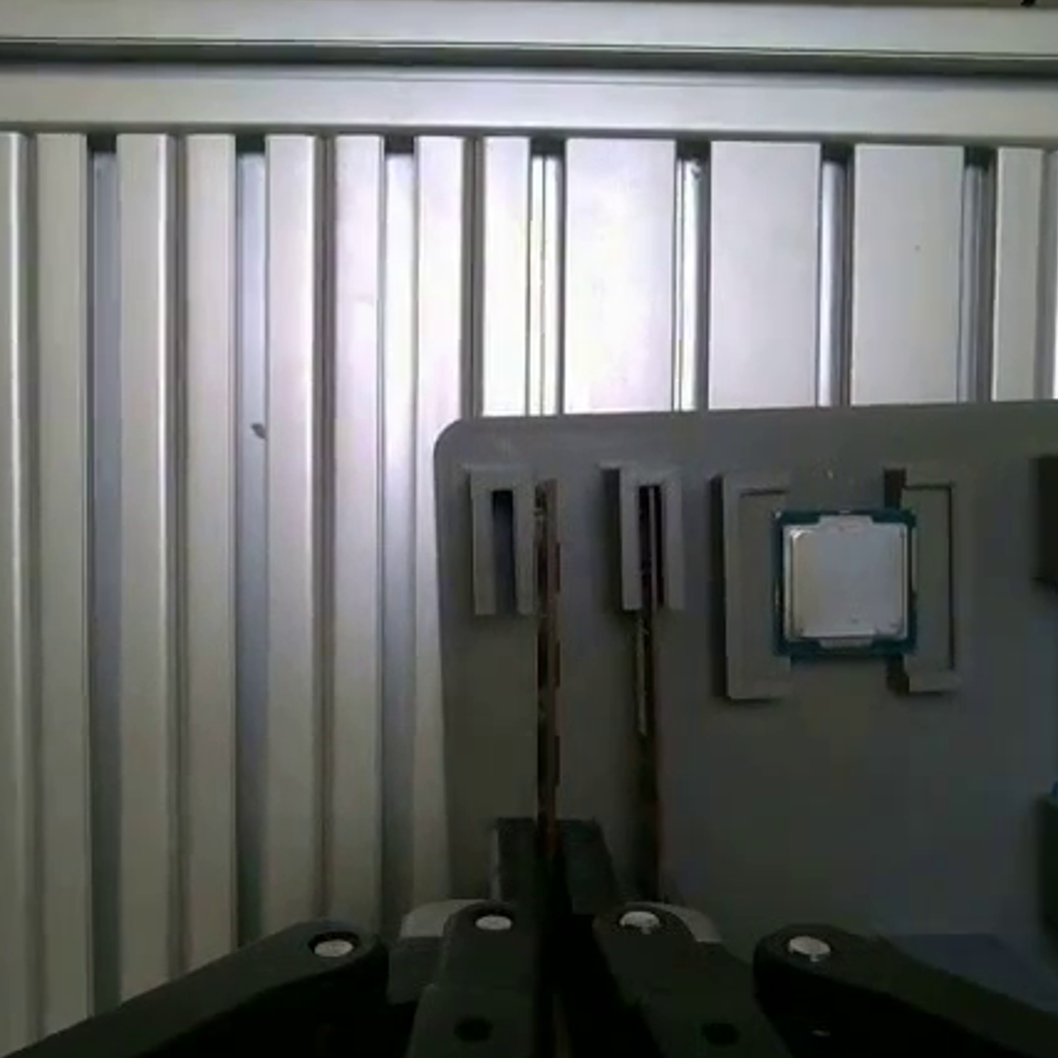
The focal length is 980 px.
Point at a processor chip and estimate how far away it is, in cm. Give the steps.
Pixel: (846, 563)
Edges: (844, 511), (844, 655)
Size in the image = 655 - 511 = 144 px
Physical size ≈ 3.7 cm
Distance from the camera = focal length * physical size / size in the image = 980 * 3.7 / 144 = 25.2 cm
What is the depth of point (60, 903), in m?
0.265
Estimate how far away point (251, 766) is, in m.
0.265
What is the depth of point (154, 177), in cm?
25.9
